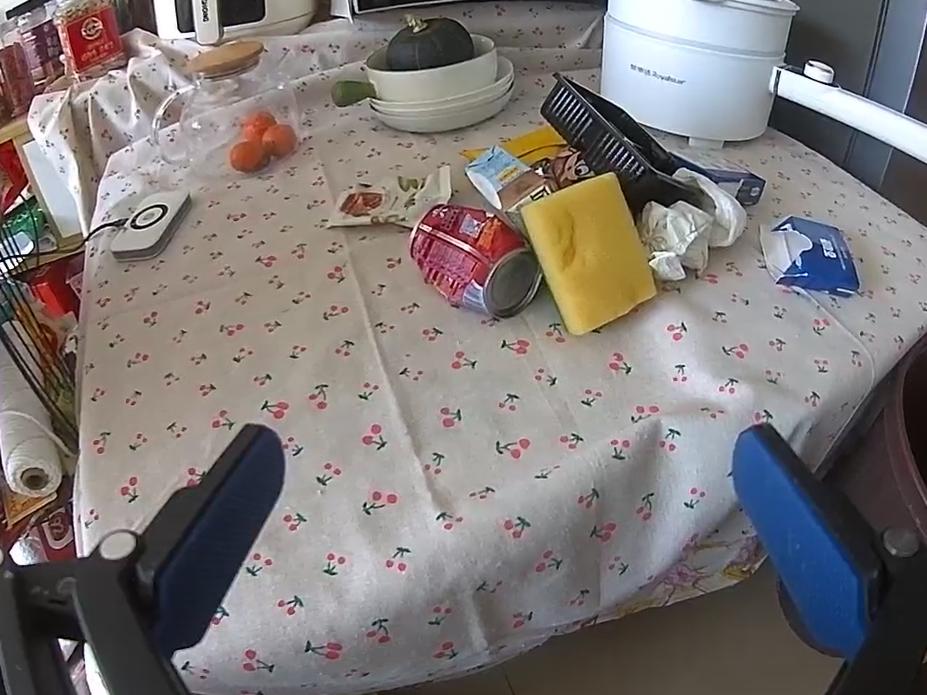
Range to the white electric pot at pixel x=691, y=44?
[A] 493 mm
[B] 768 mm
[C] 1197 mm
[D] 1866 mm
A
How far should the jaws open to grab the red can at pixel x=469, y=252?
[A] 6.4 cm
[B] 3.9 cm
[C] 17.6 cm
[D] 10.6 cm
A
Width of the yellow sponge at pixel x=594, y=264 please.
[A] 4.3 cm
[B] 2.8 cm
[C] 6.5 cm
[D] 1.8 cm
C
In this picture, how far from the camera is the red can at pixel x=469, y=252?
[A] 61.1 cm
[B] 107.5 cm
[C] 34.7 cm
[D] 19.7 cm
C
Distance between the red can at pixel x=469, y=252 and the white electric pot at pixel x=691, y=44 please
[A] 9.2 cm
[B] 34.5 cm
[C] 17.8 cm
B
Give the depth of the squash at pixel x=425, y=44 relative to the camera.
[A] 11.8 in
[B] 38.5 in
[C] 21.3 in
C
